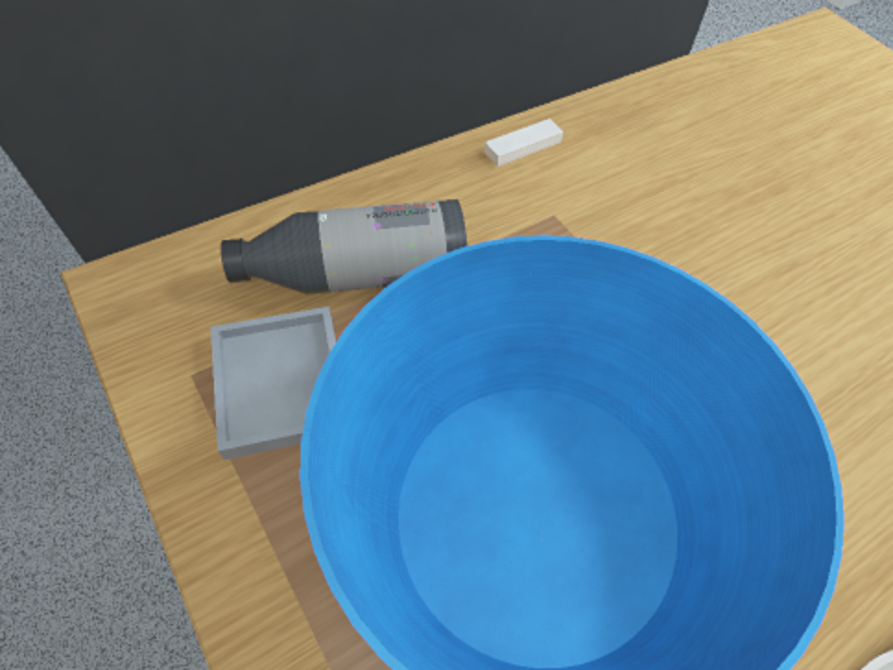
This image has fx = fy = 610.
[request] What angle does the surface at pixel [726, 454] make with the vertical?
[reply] roughly 19°
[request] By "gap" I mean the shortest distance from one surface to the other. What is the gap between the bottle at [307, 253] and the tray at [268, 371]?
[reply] roughly 0.012 m
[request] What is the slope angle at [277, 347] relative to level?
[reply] roughly 0°
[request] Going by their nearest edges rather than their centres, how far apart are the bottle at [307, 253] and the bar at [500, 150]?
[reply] roughly 0.098 m
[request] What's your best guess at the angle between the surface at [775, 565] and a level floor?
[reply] roughly 76°
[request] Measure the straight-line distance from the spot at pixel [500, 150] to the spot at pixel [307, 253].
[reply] roughly 0.220 m
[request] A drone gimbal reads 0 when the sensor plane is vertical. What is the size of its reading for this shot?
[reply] roughly 56°
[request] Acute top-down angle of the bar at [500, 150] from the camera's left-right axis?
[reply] roughly 31°
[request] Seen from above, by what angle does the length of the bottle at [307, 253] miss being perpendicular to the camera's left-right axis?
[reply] roughly 79°
